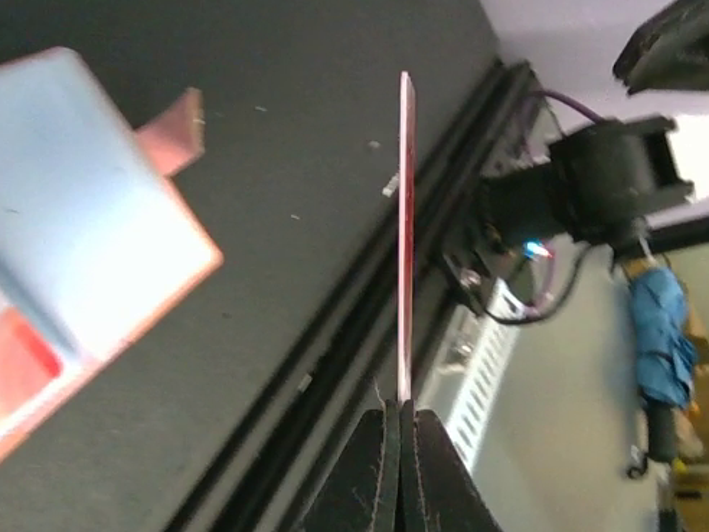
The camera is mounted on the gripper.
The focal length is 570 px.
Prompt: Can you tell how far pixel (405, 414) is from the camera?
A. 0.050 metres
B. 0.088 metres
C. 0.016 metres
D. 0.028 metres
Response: B.

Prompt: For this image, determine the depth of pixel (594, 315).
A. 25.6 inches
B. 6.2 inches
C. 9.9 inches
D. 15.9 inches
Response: A.

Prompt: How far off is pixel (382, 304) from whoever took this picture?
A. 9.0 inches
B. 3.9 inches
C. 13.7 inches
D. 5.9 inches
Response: C.

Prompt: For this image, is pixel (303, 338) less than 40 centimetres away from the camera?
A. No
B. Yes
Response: B.

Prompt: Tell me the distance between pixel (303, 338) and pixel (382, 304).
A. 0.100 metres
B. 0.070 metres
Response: B.

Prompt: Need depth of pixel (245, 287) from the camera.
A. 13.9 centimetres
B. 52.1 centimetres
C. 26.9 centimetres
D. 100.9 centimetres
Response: C.

